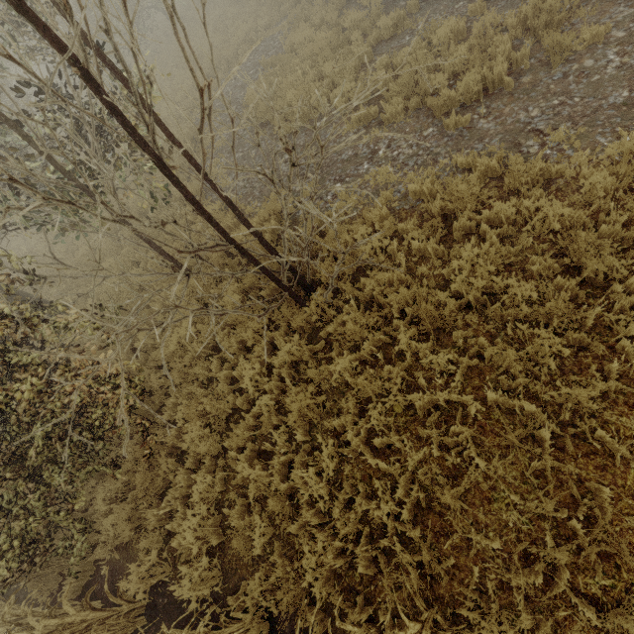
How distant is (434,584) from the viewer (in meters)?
3.54

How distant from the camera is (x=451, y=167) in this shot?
616cm

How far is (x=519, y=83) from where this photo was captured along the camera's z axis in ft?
20.9

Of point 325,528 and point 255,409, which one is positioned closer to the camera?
point 325,528

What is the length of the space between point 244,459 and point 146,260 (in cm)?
735

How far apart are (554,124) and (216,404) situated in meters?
7.71

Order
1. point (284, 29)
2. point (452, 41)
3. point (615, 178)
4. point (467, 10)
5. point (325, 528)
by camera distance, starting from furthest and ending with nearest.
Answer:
1. point (284, 29)
2. point (467, 10)
3. point (452, 41)
4. point (615, 178)
5. point (325, 528)

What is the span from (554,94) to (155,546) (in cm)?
1040

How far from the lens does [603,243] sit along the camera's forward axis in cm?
394

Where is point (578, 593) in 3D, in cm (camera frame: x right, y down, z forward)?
(251, 266, 305)

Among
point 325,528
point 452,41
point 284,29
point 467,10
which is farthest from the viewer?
point 284,29

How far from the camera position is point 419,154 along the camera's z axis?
22.1ft

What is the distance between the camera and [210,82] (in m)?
3.65

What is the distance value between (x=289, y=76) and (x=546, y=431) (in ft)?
39.3

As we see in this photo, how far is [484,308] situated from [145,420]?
5857 mm

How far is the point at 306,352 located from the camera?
5.36 metres

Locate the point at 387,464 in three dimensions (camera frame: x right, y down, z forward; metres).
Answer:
(0.96, 2.00, 4.30)

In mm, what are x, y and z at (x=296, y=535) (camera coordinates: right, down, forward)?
(-282, 3033, 4402)

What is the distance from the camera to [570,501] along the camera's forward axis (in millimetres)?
3357

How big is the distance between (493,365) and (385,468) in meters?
1.99

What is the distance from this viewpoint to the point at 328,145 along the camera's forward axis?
27.6 feet

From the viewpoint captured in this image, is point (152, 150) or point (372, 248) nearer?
point (152, 150)
